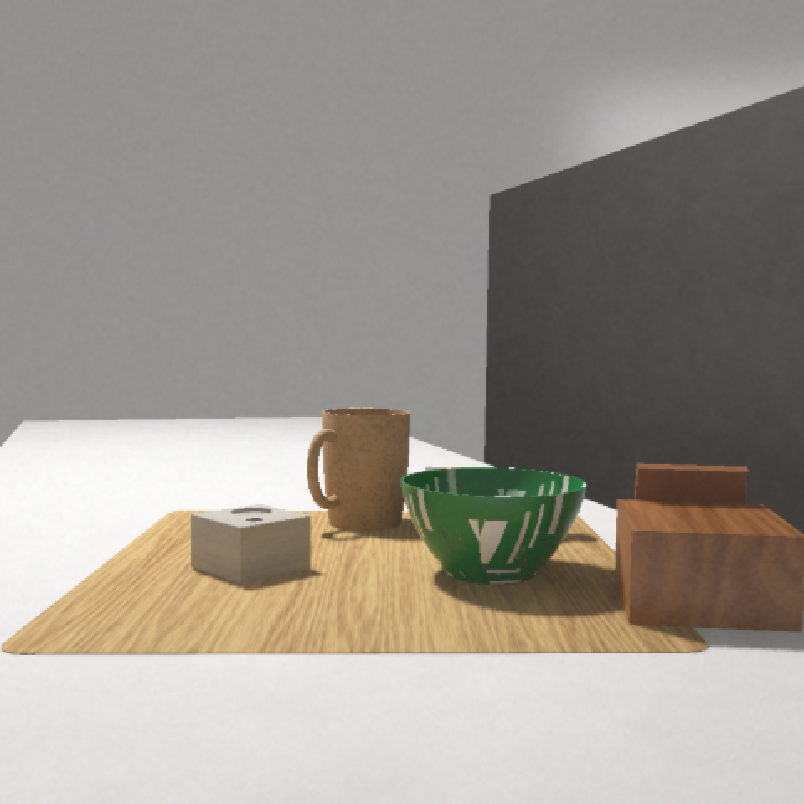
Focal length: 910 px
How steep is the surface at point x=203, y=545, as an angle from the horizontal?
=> 90 deg
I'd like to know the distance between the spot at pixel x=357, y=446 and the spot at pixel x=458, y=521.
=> 20 centimeters
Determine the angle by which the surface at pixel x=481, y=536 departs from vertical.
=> 26 deg
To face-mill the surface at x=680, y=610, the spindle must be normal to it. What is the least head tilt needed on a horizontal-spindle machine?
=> 0 deg
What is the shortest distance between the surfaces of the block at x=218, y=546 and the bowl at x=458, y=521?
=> 7 centimeters
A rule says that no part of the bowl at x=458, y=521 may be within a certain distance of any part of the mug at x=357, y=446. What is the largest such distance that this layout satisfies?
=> 9 centimeters
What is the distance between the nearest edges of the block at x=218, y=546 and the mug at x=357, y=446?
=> 7 centimeters
